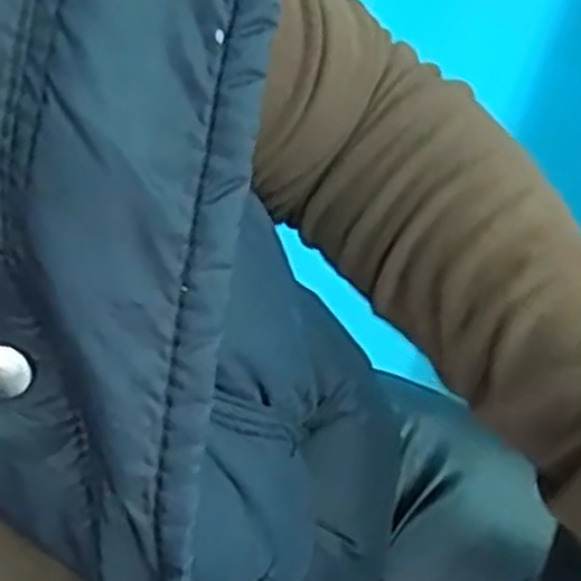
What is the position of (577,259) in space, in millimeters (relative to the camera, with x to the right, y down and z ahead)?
(91, -10, 271)

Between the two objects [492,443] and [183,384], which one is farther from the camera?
[492,443]

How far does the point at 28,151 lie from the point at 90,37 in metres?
0.018

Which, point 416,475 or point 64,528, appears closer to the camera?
point 64,528

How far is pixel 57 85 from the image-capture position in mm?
127

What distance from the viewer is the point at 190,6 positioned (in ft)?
0.428

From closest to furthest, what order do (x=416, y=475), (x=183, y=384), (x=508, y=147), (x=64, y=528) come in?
(x=183, y=384), (x=64, y=528), (x=508, y=147), (x=416, y=475)

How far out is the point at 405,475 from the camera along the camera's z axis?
19.64 inches

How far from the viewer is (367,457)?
42.4cm

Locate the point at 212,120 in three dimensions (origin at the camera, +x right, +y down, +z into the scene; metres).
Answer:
(-0.011, -0.025, 0.131)

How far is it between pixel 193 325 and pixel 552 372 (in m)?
0.145

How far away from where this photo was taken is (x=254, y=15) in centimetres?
13.0

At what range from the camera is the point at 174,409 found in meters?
0.144

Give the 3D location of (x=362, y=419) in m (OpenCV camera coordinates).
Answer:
(0.035, 0.061, 0.427)

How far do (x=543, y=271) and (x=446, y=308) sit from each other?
1.38 inches

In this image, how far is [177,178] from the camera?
0.132m

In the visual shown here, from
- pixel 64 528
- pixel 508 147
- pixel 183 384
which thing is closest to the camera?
pixel 183 384

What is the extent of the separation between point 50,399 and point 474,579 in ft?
1.235

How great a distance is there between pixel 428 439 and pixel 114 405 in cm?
38.7

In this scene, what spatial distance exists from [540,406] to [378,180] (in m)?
0.096

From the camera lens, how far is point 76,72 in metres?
0.127

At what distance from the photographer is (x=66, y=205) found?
0.131m
